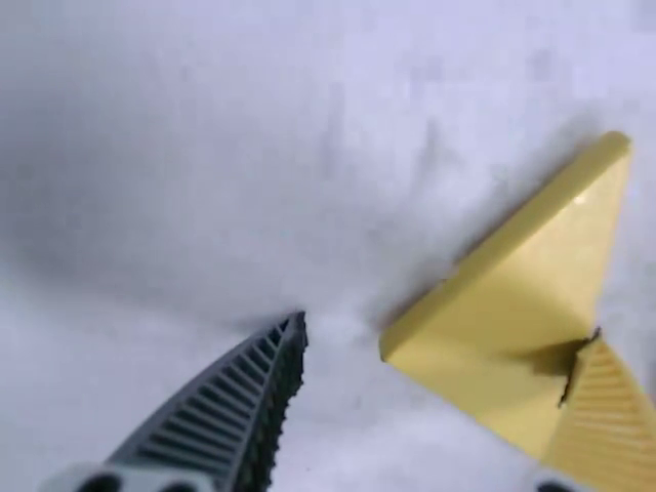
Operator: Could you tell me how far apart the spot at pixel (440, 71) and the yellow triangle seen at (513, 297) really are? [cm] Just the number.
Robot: 5.2
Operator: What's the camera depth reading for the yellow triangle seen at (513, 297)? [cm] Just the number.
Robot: 10.5
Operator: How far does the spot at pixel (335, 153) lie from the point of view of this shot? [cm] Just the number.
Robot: 9.6
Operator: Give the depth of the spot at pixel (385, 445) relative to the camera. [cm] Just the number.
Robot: 14.0
